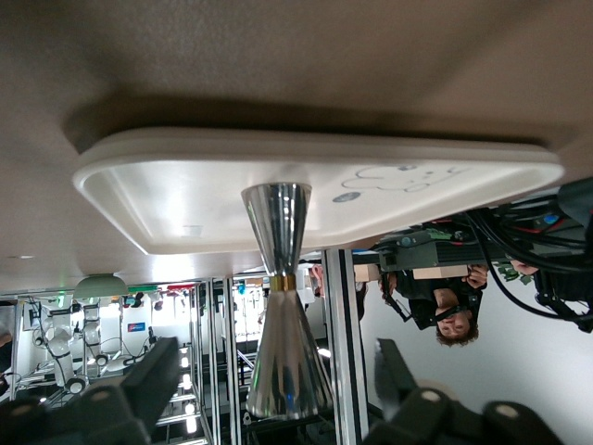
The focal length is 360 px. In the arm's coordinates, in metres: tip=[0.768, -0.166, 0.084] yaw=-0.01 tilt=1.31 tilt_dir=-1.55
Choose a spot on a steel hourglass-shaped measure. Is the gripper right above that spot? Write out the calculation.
Steel hourglass-shaped measure: pixel (279, 305)
Spot straight below the gripper: (260, 176)
Gap right in the image ~ 0.001 m
Gap up in the image ~ -0.027 m
Image right, in the arm's axes = (cos(yaw), sin(yaw)) = (cos(-0.01), sin(-0.01)) = (1.000, -0.010)
Image up, in the arm's axes = (-sin(yaw), cos(yaw)) = (0.010, 1.000)
Move = gap right * image right + gap up * image up = 0.001 * (1.000, -0.010) + (-0.027) * (0.010, 1.000) = (0.001, -0.027) m
New position = tip + move = (0.768, -0.166) + (0.001, -0.027) = (0.769, -0.193) m
Length of the move = sqrt(0.001**2 + (-0.027)**2) = 0.027 m
Lined up (within 0.02 m)? 0.027 >= 0.02, so no
